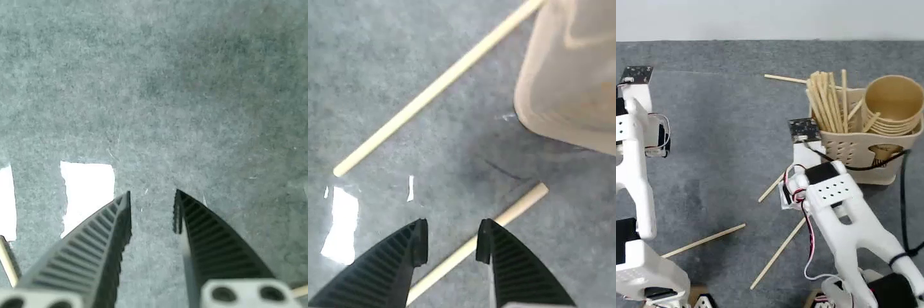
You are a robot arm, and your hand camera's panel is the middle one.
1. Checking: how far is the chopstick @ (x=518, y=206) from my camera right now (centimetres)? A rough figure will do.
16 centimetres
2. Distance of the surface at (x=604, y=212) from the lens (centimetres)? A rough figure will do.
16 centimetres
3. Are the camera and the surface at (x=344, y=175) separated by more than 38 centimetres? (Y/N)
N
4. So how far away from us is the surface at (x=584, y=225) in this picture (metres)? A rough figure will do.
0.16 metres
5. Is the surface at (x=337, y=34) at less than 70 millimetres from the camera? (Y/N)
N
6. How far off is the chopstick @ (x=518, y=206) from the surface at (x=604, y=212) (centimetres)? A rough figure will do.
5 centimetres
